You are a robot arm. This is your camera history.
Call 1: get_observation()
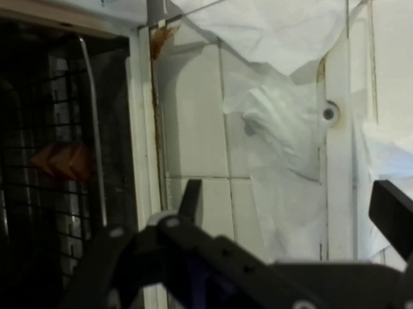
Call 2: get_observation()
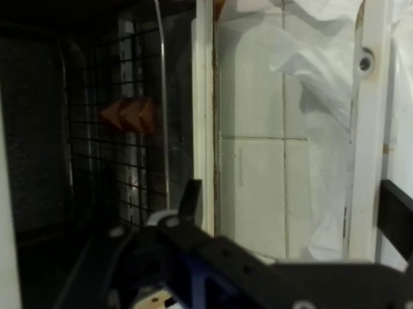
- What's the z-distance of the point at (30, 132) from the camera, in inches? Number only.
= 16.3
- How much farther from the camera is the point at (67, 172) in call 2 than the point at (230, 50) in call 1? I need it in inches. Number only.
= 7.8
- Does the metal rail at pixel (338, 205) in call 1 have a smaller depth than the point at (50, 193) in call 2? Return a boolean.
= true
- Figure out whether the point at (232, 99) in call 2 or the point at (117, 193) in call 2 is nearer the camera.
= point at (232, 99) in call 2
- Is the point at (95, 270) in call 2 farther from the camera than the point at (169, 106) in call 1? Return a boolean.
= false
